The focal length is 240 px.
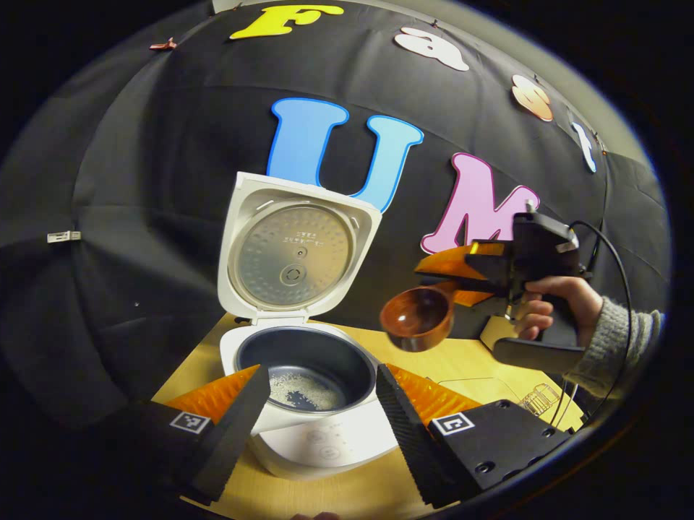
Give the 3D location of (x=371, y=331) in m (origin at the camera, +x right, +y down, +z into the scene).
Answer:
(0.083, 0.259, 0.703)

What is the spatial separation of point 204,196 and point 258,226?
0.284 meters

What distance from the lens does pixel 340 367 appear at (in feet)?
1.201

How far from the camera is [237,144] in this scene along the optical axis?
0.395 meters

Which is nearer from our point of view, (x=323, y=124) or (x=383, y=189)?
(x=323, y=124)

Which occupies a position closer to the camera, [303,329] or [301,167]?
[303,329]

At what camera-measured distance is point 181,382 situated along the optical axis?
0.912ft

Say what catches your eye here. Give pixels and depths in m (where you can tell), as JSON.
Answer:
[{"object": "wooden spoon", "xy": [419, 318]}, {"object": "dark inner pot", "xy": [340, 357], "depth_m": 0.369}, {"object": "wooden table", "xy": [455, 365], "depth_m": 0.605}, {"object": "open rice cooker", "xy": [296, 426]}, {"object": "wire chopstick holder", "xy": [538, 397]}, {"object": "grey knit sleeve", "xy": [618, 339]}]

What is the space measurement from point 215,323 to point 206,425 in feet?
2.202

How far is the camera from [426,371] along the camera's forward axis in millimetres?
554

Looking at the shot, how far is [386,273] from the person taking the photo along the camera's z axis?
0.590m

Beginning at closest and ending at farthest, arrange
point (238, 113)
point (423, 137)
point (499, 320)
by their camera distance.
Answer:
point (238, 113) → point (423, 137) → point (499, 320)

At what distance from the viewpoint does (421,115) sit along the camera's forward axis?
0.413 meters

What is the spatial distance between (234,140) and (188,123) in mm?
143

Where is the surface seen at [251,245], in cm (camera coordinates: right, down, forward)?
(-12.6, -2.3, 28.6)

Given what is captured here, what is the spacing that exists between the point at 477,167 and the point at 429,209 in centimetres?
18.5

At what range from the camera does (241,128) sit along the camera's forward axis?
0.380 m

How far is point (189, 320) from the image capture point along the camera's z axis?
1.838ft
